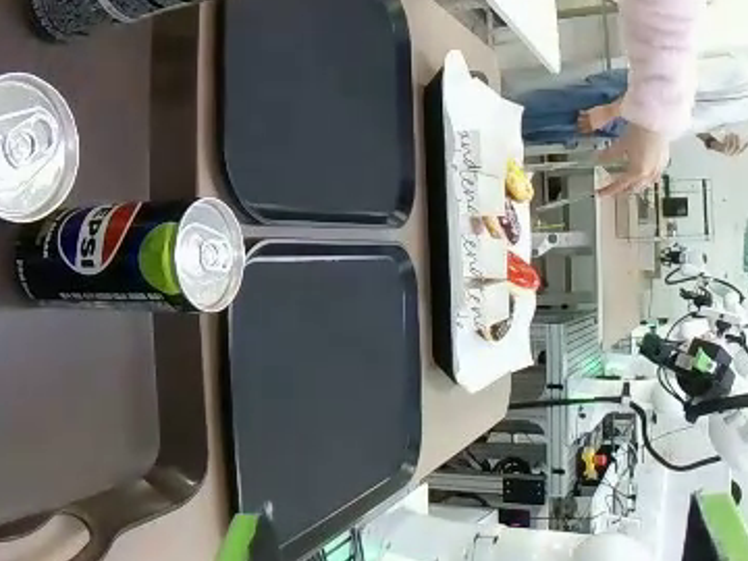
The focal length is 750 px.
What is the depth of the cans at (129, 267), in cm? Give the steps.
Physical span ≈ 4.4 cm
Opposite edges: (129, 204), (129, 302)
Apparent span = 302 − 204 = 98 px
Distance from the camera = focal length × physical span / apparent span = 750 × 4.4 / 98 = 33.7 cm
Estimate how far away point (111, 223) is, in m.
0.316
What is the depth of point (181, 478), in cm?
44.8
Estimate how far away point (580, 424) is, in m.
2.618
